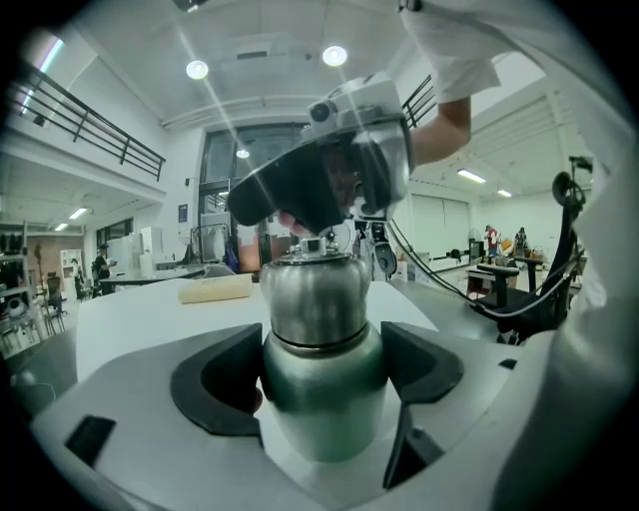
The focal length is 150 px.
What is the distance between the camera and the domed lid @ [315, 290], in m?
roughly 0.058m
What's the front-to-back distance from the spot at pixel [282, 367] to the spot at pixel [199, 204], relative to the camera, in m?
roughly 2.991m
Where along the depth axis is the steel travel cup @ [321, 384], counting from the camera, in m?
roughly 0.056m
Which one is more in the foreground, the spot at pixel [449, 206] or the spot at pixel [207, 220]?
the spot at pixel [207, 220]
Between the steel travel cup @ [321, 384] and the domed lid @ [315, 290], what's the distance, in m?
roughly 0.046m
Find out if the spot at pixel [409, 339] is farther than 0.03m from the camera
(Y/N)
Y
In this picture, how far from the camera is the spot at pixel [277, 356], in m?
roughly 0.067m
